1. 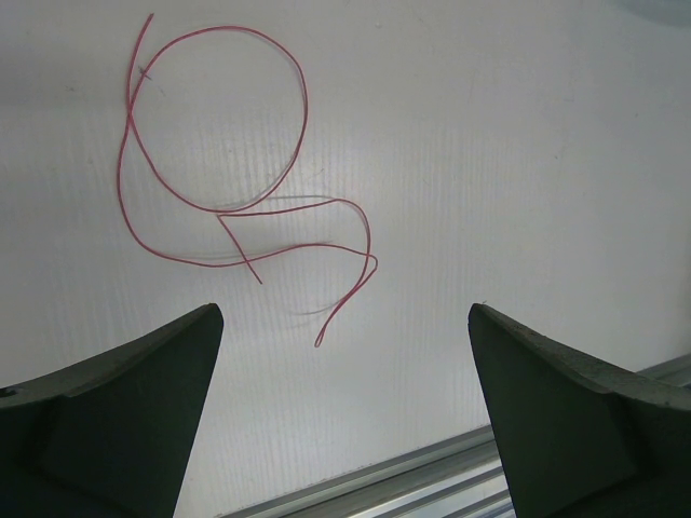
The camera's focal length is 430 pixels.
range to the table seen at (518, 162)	31.5 cm
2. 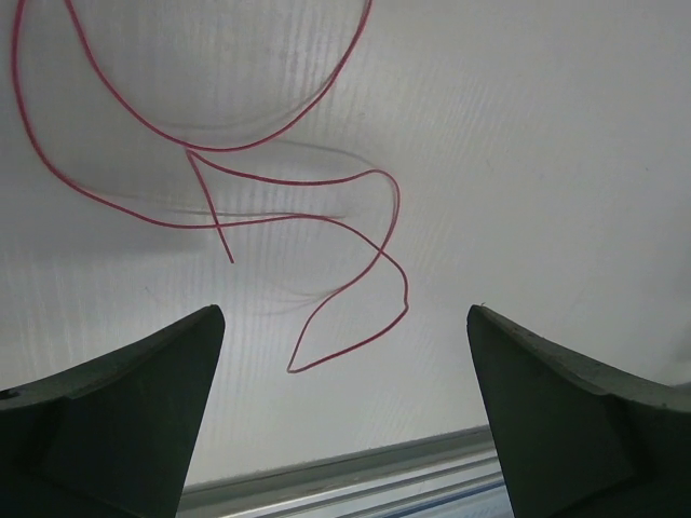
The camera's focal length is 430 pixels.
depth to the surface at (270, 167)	16.4 cm
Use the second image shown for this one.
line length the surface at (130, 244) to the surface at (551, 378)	14.7 cm
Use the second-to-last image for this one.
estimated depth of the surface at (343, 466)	31.2 cm
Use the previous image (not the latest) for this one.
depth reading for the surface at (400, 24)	25.4 cm
